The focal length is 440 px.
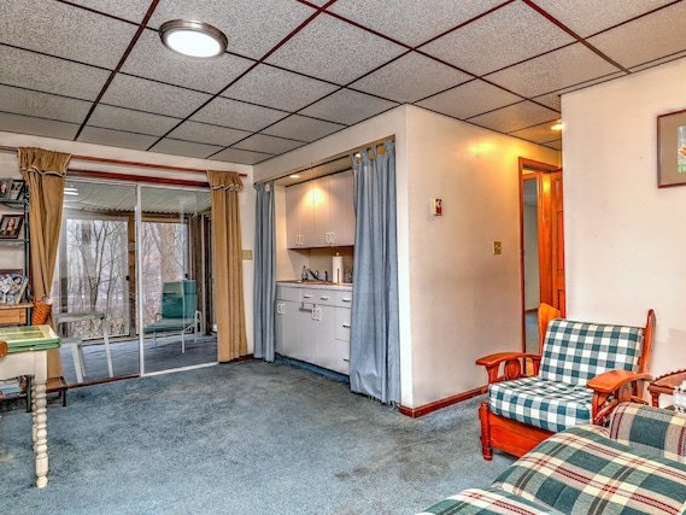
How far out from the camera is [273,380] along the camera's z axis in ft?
14.5

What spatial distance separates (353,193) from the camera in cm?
421

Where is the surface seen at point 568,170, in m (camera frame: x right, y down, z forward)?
(1.67, -0.64, 3.23)

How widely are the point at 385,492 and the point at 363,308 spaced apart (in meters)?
1.73

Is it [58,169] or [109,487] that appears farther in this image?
[58,169]

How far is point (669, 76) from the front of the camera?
107 inches

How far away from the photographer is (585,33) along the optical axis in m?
2.35

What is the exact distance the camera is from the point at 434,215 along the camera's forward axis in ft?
11.8

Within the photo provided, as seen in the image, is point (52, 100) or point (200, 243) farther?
point (200, 243)

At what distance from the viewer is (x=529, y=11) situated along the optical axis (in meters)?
2.14

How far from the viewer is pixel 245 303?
17.8 feet

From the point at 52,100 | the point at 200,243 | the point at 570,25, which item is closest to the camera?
the point at 570,25

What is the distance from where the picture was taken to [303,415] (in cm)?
343

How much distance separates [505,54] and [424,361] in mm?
2257

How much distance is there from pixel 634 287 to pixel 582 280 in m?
0.34

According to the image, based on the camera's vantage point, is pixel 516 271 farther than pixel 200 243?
No

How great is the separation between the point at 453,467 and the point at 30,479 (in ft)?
7.92

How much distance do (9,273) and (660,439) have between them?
4864 mm

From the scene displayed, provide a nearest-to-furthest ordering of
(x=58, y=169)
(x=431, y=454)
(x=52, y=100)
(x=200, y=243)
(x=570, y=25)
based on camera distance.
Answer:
(x=570, y=25) → (x=431, y=454) → (x=52, y=100) → (x=58, y=169) → (x=200, y=243)

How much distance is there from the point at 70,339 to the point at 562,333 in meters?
4.33

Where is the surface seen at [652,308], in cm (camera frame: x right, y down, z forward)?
(200, 33, 281)

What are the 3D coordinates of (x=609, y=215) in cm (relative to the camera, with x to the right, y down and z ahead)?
(185, -29, 301)

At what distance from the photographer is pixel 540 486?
1460mm
